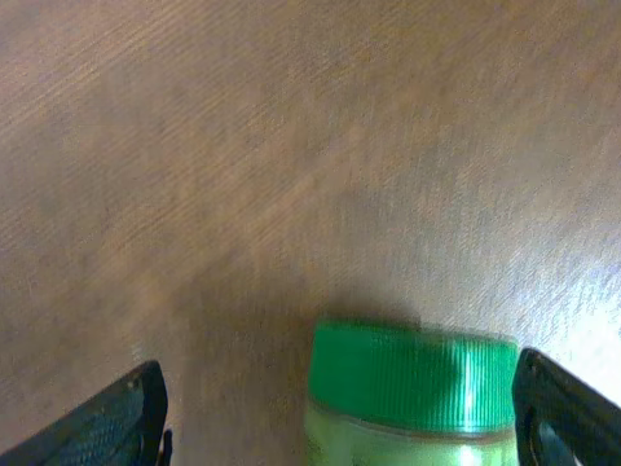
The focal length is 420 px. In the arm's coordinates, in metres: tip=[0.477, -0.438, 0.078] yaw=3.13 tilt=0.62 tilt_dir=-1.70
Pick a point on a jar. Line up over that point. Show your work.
Jar: pixel (410, 405)
Spot straight below the gripper: (313, 353)
Offset right in the picture ≈ 0.029 m
Offset up in the picture ≈ -0.013 m
Picture right, in the arm's axes = (cos(yaw), sin(yaw)) = (cos(3.13), sin(3.13)) = (-1.000, 0.012)
Picture up, in the arm's axes = (-sin(yaw), cos(yaw)) = (-0.012, -1.000)
Move = offset right * picture right + offset up * picture up = 0.029 * (-1.000, 0.012) + (-0.013) * (-0.012, -1.000) = (-0.029, 0.013) m
Target = tip + move = (0.477, -0.438) + (-0.029, 0.013) = (0.448, -0.425) m
Distance to move = sqrt((-0.029)^2 + 0.013^2) = 0.032 m
Lined up to begin with (within 0.02 m)? 0.032 >= 0.02, so no
